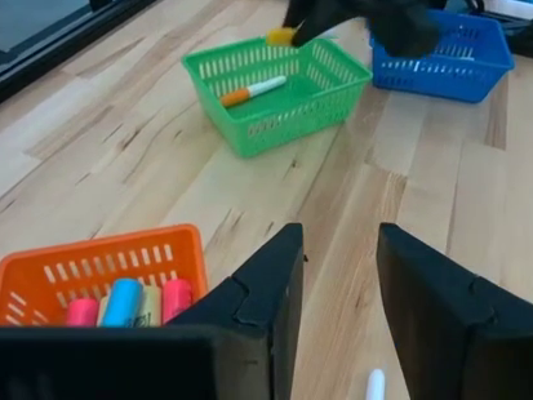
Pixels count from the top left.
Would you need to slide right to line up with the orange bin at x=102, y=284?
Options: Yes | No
No

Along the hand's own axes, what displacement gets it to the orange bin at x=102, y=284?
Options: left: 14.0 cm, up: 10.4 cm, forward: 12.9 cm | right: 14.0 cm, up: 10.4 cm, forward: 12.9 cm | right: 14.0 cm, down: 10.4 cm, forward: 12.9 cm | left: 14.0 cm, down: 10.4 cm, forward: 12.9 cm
left: 14.0 cm, down: 10.4 cm, forward: 12.9 cm

